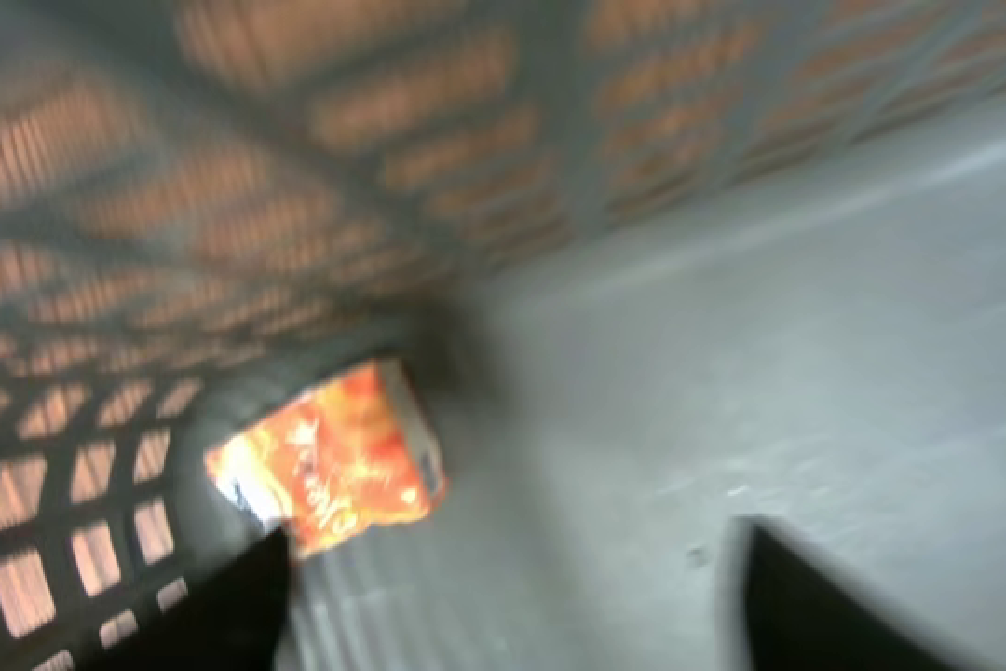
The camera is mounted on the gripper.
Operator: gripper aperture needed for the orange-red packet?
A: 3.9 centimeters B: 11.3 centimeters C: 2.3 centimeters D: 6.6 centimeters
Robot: D: 6.6 centimeters
